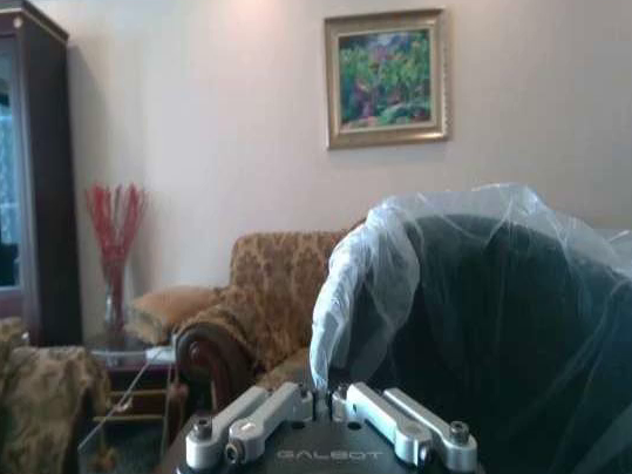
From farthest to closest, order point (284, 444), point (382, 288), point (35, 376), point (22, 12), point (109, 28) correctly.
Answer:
point (109, 28), point (22, 12), point (35, 376), point (382, 288), point (284, 444)

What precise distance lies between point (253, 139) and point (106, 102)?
3.568 feet

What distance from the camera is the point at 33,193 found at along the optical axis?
7.412 feet

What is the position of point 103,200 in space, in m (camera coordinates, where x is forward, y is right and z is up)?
(2.477, -1.419, 0.185)

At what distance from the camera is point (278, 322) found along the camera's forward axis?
205.1 centimetres

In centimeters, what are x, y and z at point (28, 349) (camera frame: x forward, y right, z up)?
(124.0, -98.3, -28.7)

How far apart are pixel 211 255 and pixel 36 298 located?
1.08 metres

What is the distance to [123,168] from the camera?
265.5 centimetres

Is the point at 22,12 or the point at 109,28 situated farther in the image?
the point at 109,28

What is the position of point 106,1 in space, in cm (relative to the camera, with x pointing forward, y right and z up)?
(267.7, -150.4, 126.0)

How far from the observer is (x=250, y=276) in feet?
7.54

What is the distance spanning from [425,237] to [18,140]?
9.102 feet

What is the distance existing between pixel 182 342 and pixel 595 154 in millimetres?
2741

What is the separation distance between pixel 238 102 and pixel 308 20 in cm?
64.4

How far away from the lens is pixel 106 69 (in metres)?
2.67

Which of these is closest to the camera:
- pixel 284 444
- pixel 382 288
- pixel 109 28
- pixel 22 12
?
pixel 284 444

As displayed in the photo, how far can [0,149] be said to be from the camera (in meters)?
2.30

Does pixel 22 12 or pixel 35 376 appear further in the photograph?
pixel 22 12

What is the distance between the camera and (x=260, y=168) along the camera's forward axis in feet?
8.68

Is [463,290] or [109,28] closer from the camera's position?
[463,290]

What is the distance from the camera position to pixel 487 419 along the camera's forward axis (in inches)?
10.18

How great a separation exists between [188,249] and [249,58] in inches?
42.80

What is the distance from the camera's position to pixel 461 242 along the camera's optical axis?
0.839 feet
